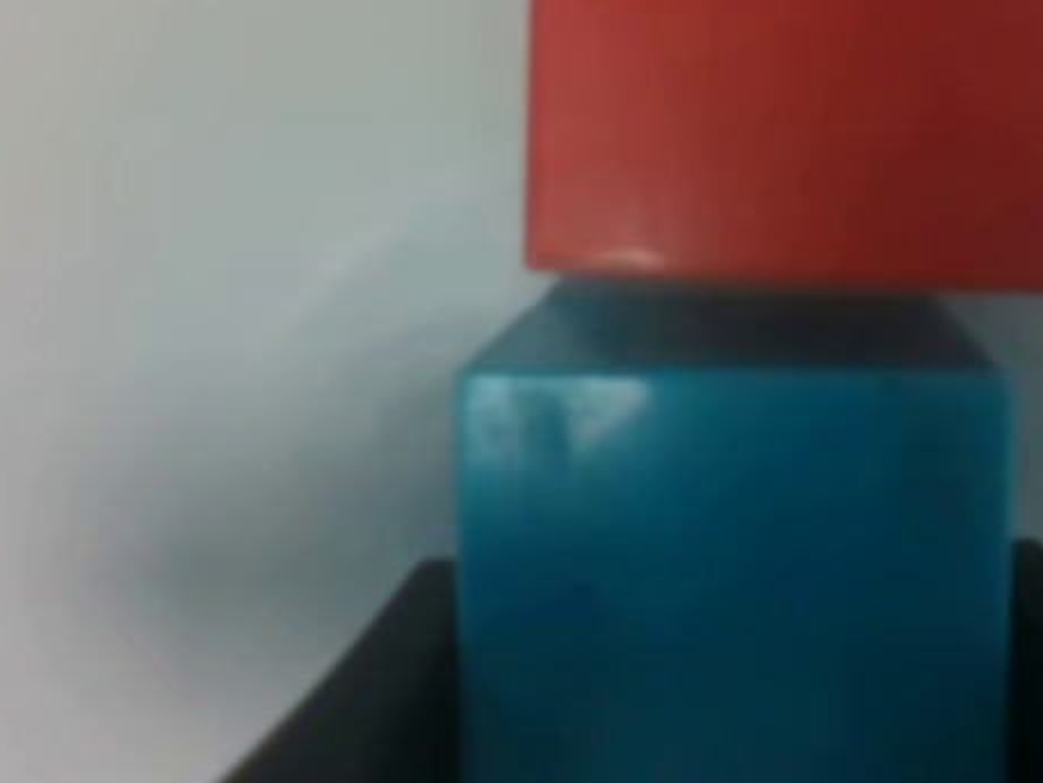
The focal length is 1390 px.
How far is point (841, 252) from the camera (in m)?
0.094
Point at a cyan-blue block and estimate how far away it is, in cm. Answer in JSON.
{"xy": [733, 567], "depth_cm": 10.4}
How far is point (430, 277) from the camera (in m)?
0.138
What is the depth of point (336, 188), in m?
0.138
